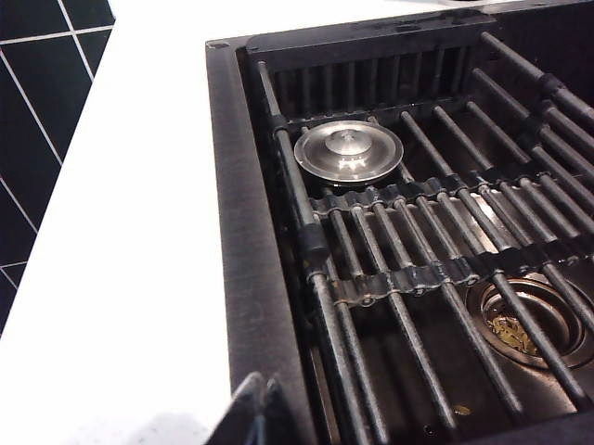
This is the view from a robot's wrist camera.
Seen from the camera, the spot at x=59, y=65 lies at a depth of 18.0 in.
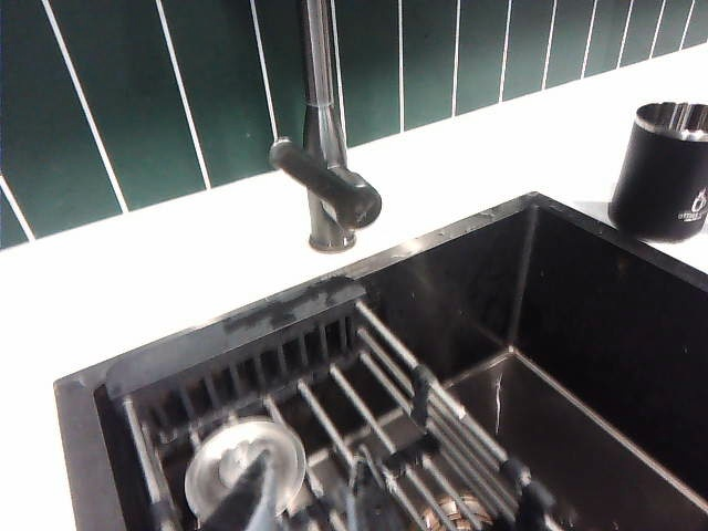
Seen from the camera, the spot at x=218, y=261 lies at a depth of 19.2 in.
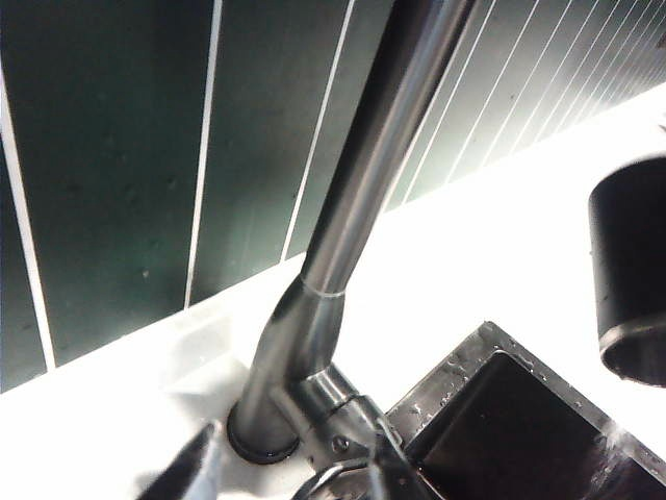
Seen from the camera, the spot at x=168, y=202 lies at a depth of 8.7 in.
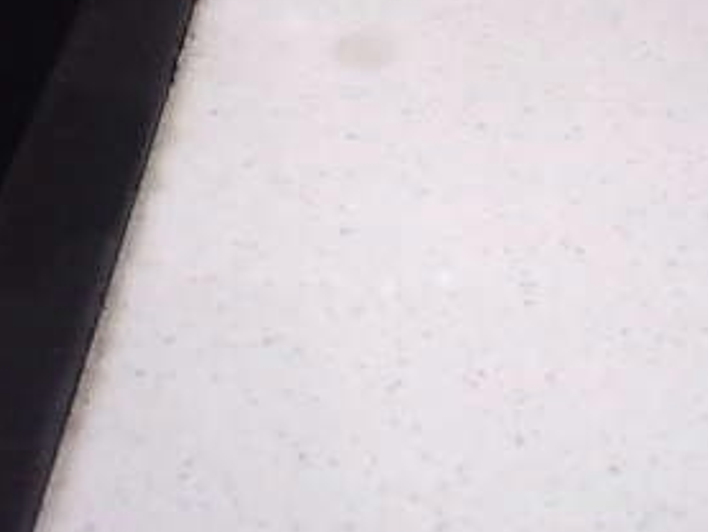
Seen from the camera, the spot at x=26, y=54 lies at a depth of 17.9 in.
